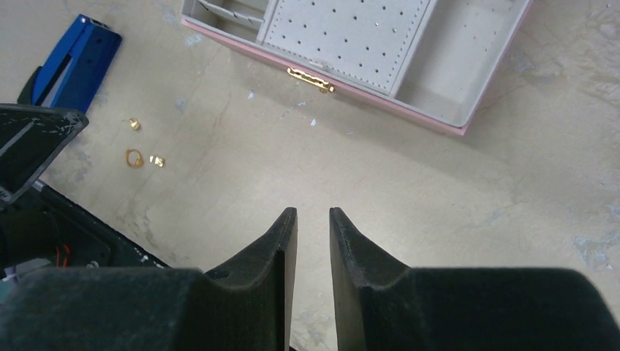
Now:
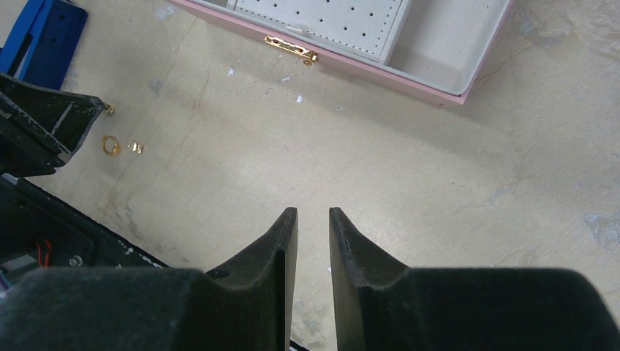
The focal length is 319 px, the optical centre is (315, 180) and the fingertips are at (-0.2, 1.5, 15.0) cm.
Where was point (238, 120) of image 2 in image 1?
[255, 139]
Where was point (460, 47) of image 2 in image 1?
[462, 83]
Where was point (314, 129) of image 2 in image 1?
[326, 150]
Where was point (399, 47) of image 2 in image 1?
[407, 81]
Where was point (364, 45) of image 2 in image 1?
[377, 80]
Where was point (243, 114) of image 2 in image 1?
[260, 134]
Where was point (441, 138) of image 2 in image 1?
[442, 163]
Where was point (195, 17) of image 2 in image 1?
[221, 45]
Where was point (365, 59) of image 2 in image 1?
[377, 92]
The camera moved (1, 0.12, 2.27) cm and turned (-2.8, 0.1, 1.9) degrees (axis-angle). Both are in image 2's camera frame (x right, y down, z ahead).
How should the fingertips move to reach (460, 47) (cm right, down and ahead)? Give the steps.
In image 1: (462, 83)
Lens distortion: small
With the camera's turn undone = (462, 83) rotated by (2.8, -0.1, -1.9) degrees = (460, 61)
Parallax in y = 61 - 47 = 14 px
Pixels from centre = 61 - 180 = -119 px
Depth = (focal length * move down - pixels from centre * move ahead) / parallax = (319 * 0.12 - (-119) * 2.27) / 14 = (38.28 - (-270.13)) / 14 = 308.41 / 14 = 22.0 cm
Right of the camera ≈ 10.1 cm
Down from the camera ≈ -9.3 cm
From the fingertips = (right, down, depth) - fingertips = (10.1, -9.3, 22.0) - (-0.2, 1.5, 15.0) = (10.3, -10.8, 7.0) cm
Between the fingers? no
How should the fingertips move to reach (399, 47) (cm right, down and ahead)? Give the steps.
In image 1: (407, 81)
Lens distortion: small
With the camera's turn undone = (407, 81) rotated by (2.8, -0.1, -1.9) degrees = (404, 61)
Parallax in y = 61 - 47 = 14 px
Pixels from centre = 61 - 180 = -119 px
Depth = (focal length * move down - pixels from centre * move ahead) / parallax = (319 * 0.12 - (-119) * 2.27) / 14 = (38.28 - (-270.13)) / 14 = 308.41 / 14 = 22.0 cm
Right of the camera = (x - centre x) * depth / focal length = (399 - 315) * 22.0 / 319 = 5.8 cm
Down from the camera = (y - centre y) * depth / focal length = (47 - 180) * 22.0 / 319 = -9.2 cm
From the fingertips = (right, down, depth) - fingertips = (5.8, -9.2, 22.0) - (-0.2, 1.5, 15.0) = (6.0, -10.7, 7.0) cm
Between the fingers? no
